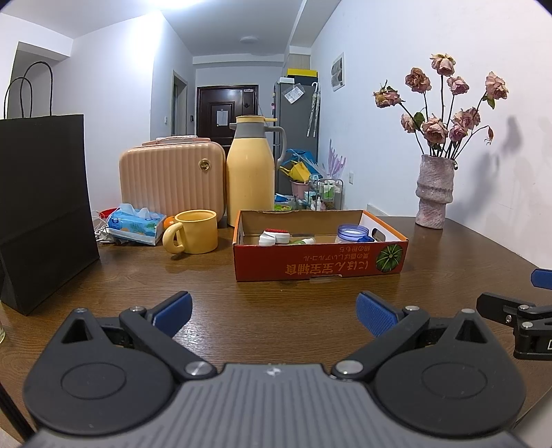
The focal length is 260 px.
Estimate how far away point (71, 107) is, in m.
2.206
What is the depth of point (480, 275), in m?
0.437
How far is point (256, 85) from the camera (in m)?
4.315
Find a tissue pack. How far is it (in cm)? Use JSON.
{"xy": [136, 224], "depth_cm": 55.5}
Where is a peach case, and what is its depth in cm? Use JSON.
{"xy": [172, 177], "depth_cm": 64.6}
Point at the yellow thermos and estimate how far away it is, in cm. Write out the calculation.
Pixel: (251, 171)
Opposite edges: (226, 167), (277, 172)
Apparent size = sqrt((277 - 226)**2 + (172 - 167)**2) = 51 px
True size ~ 14.5 cm
Depth = focal length * true size / apparent size = 260 * 14.5 / 51 = 73.9 cm
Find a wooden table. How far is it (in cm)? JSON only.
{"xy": [276, 317], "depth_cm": 35.1}
